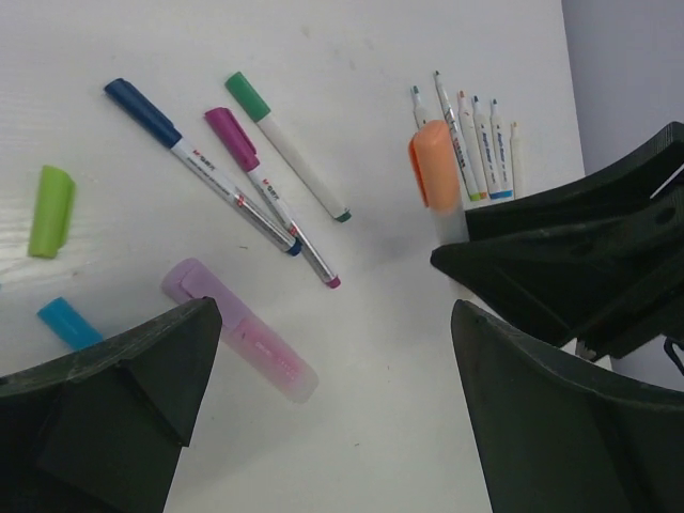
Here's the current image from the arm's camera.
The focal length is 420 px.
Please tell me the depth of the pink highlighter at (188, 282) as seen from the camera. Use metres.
0.221 metres.
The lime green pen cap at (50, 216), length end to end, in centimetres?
4.1 centimetres.
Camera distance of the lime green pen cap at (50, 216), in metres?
0.189 metres.
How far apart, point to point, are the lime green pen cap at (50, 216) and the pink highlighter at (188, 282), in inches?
2.7 inches.
